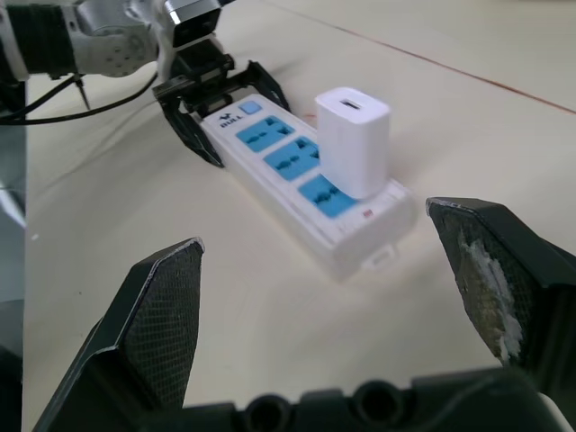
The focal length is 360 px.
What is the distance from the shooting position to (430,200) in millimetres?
100

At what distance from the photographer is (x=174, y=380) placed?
7.1cm

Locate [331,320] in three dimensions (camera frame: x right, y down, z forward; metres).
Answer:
(0.024, 0.052, 0.175)

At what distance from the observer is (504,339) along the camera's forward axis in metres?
0.069

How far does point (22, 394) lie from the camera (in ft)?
0.648

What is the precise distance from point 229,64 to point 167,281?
0.846ft

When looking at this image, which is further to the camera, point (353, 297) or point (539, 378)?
point (353, 297)

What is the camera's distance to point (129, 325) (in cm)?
6.2

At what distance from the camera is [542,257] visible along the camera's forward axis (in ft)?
0.199

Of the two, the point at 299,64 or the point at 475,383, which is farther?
the point at 299,64

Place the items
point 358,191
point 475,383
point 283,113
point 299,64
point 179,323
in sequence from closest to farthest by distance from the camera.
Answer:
point 475,383
point 179,323
point 358,191
point 283,113
point 299,64

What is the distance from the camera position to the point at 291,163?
0.715 feet

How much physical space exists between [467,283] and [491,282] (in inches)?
0.45

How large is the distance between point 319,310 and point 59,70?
0.991 feet

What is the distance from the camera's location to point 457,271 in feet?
0.284

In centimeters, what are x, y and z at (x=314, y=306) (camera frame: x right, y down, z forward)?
(1.6, 4.7, 18.3)

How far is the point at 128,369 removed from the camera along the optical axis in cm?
6.0

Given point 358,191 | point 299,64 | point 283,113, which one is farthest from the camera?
point 299,64

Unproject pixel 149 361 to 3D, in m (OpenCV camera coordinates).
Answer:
(-0.025, 0.027, 0.065)

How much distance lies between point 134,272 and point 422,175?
189 mm

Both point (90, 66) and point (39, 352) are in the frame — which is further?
point (90, 66)

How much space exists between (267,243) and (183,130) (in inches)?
5.02

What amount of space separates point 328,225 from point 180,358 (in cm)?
11.4
